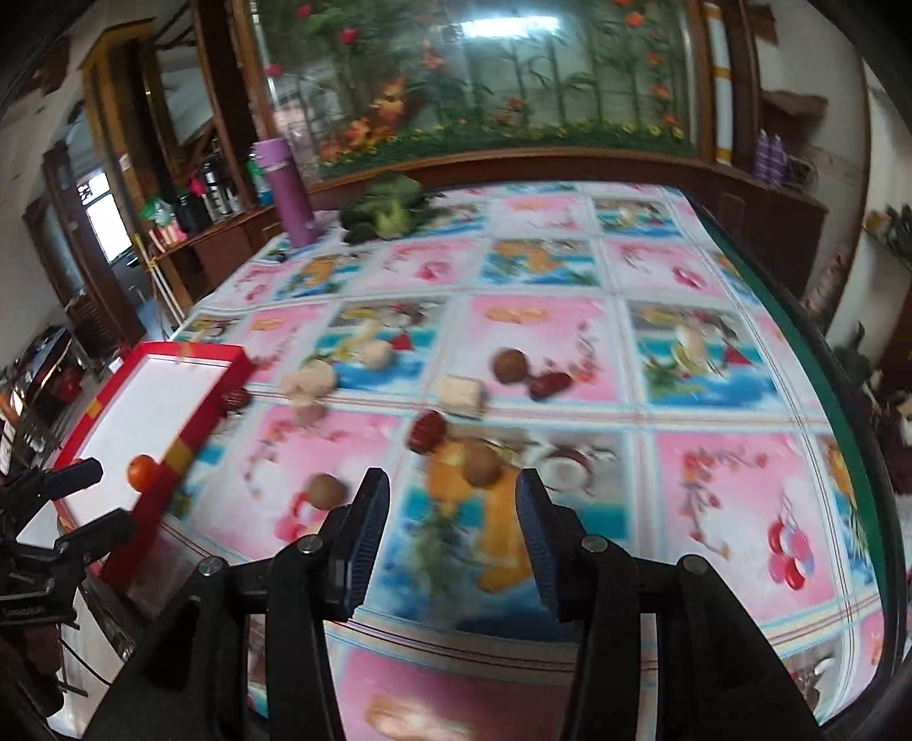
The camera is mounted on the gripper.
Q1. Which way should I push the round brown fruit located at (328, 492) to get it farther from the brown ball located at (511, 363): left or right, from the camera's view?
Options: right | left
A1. left

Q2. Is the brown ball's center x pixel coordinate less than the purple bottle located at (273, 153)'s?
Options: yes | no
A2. no

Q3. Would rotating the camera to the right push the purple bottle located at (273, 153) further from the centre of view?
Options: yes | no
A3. yes

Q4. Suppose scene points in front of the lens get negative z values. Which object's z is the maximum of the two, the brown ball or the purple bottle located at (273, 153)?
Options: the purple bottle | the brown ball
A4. the brown ball

